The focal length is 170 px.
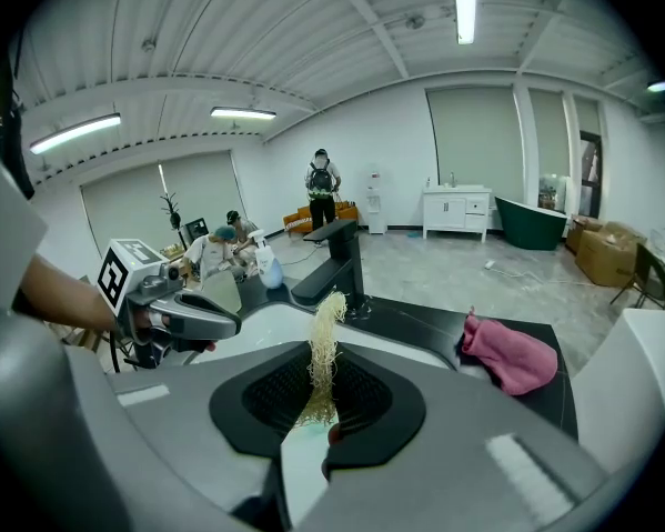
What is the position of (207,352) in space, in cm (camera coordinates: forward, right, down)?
(28.6, -26.7, 19.0)

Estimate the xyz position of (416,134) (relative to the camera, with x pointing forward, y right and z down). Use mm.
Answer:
(2296, 1500, -2265)

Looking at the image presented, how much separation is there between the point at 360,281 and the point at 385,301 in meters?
0.077

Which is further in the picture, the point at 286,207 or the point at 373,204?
the point at 286,207

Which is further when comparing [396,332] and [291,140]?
[291,140]

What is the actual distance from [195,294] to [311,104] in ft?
13.233

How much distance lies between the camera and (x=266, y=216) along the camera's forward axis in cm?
443.2

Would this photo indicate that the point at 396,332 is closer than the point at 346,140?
Yes

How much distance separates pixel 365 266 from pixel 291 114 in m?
3.837

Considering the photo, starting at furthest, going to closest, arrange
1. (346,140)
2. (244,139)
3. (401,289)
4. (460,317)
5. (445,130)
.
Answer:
(244,139) > (346,140) > (445,130) > (401,289) > (460,317)

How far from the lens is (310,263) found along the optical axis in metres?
2.618

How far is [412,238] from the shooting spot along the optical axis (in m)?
2.741

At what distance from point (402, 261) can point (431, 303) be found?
854 mm

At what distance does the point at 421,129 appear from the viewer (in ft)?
7.265

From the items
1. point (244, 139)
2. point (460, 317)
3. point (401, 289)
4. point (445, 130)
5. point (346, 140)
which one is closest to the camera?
point (460, 317)

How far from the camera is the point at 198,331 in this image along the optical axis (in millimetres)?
142

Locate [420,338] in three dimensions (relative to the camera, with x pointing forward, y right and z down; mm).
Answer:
(251, 146, 120)

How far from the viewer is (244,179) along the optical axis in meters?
3.747

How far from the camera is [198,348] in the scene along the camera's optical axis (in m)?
0.164

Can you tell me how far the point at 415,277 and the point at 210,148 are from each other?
486.6 centimetres

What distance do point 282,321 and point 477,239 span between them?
10.356 feet

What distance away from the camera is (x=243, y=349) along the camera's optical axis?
297 millimetres

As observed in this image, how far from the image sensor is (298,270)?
8.188 feet
